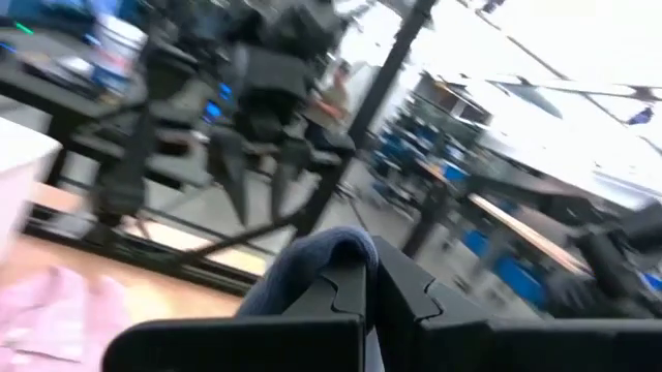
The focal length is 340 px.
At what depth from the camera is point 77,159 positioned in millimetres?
921

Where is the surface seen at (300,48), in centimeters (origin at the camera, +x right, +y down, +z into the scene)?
(-3.2, -13.7, 32.3)

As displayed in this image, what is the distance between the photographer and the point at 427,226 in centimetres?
80.8

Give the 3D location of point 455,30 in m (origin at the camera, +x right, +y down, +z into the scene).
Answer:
(1.675, -2.187, 4.578)

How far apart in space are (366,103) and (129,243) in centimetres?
56.1

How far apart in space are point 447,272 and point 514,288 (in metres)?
0.859

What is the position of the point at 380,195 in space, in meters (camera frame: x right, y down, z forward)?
(0.815, 0.116, 5.927)

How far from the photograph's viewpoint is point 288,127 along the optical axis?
1.057ft

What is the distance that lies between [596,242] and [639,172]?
537.7cm

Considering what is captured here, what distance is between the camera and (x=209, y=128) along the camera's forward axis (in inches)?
11.59

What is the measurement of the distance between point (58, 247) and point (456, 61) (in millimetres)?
5058

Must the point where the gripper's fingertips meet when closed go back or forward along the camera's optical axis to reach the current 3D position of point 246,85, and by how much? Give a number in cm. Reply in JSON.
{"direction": "forward", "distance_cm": 17.4}

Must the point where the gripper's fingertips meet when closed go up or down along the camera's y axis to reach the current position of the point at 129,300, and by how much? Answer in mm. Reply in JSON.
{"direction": "down", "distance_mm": 177}

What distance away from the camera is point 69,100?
88.2cm

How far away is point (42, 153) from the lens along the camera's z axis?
1.553ft

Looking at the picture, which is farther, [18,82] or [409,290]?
[18,82]

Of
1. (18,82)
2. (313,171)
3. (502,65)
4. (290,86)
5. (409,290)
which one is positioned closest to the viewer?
(409,290)

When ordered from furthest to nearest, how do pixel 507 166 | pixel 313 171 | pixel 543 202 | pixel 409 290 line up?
pixel 507 166
pixel 543 202
pixel 313 171
pixel 409 290

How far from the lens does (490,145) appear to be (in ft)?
17.285

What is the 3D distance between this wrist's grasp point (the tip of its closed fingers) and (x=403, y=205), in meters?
5.859

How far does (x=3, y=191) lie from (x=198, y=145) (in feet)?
1.073

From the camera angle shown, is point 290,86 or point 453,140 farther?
point 453,140

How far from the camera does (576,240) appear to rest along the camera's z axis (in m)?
0.530

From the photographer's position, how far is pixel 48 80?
90.7 cm

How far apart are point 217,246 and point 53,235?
11.56 inches

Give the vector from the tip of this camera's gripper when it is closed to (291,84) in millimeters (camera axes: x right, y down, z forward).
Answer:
(-47, -109, 177)

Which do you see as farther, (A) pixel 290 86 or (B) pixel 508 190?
(B) pixel 508 190
